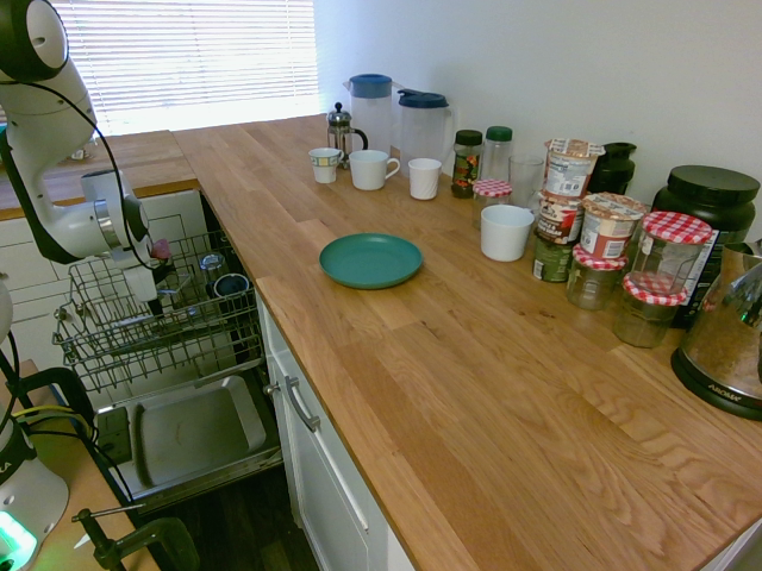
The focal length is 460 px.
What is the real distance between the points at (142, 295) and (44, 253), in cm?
18.6
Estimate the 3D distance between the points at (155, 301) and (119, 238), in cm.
24.0
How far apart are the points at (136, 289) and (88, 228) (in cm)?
16.4
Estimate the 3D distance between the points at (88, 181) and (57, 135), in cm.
21.7
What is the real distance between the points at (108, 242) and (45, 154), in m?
0.195
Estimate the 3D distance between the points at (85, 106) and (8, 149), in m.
0.131
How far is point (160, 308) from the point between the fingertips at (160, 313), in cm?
2.4
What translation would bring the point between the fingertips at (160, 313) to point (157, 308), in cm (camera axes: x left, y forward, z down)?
-0.5, -2.2, -1.2
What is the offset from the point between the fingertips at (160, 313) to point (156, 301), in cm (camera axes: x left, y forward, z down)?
-0.9, -3.5, -2.9
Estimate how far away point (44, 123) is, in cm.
64.6
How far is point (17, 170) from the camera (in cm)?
69.6
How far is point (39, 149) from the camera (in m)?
0.676
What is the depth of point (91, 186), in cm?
86.4
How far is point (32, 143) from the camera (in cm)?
66.7
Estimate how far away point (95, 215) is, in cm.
82.0
